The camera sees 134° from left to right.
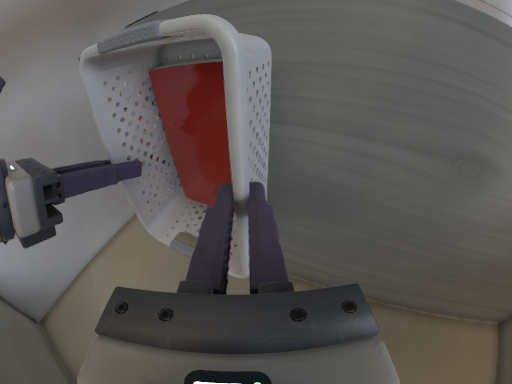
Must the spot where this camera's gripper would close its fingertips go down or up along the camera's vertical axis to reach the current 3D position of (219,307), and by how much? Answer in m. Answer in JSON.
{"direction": "down", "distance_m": 0.032}

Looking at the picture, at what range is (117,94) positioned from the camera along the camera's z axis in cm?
16.7

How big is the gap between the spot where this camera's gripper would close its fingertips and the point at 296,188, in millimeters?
195

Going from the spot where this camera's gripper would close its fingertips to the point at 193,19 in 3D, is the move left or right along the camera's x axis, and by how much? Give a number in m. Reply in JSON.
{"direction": "left", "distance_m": 0.018}

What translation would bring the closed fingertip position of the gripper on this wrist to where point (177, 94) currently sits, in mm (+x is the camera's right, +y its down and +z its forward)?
(-65, -95, 20)

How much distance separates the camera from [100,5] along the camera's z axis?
1.182ft

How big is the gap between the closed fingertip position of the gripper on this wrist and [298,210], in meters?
0.23

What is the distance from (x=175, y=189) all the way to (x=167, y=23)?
24.4 cm

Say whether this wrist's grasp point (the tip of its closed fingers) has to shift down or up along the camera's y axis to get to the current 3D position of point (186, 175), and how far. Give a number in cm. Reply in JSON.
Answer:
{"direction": "up", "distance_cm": 2.1}

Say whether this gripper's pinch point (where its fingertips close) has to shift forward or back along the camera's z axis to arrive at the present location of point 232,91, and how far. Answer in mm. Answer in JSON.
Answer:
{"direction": "back", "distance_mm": 73}

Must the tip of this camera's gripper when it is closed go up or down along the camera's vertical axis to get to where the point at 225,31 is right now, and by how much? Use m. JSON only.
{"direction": "up", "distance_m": 0.070}

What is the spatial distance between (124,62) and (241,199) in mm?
175

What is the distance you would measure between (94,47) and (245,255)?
21.6cm

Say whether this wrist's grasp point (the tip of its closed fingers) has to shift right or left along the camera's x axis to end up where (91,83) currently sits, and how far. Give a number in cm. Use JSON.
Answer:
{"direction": "left", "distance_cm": 13.4}

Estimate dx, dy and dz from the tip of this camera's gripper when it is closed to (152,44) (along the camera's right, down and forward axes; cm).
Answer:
(-8.2, -13.2, -1.9)

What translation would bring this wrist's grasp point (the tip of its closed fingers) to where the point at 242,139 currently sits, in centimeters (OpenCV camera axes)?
(0.4, -2.8, -5.4)

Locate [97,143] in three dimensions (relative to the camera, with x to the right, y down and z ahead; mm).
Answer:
(-496, -152, 548)

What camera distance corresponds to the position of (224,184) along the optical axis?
159mm

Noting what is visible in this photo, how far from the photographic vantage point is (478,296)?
0.27 meters

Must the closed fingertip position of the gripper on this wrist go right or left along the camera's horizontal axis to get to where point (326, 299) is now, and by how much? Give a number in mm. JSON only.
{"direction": "right", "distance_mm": 32}
